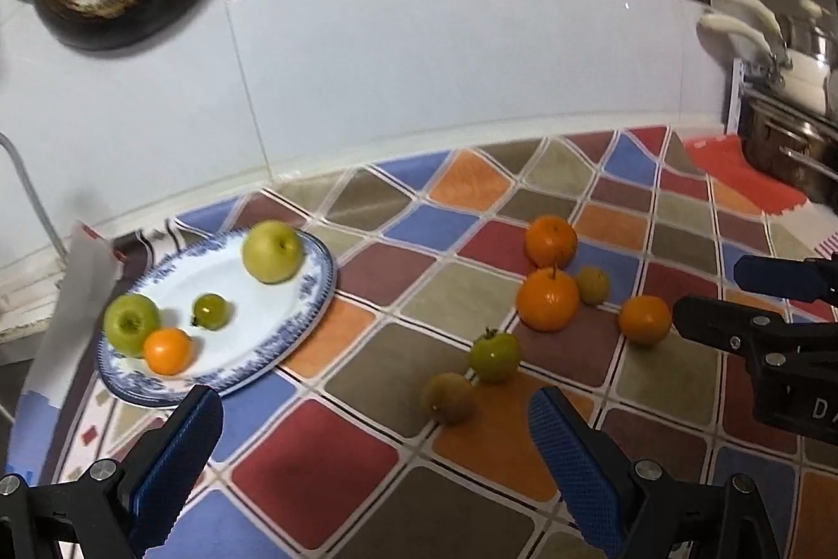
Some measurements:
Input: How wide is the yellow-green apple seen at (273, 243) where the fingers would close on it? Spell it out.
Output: Two inches
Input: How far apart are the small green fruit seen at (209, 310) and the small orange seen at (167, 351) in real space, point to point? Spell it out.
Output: Two inches
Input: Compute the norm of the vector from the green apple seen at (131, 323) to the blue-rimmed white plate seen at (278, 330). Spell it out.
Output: Five inches
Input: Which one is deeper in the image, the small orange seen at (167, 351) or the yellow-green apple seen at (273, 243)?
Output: The yellow-green apple
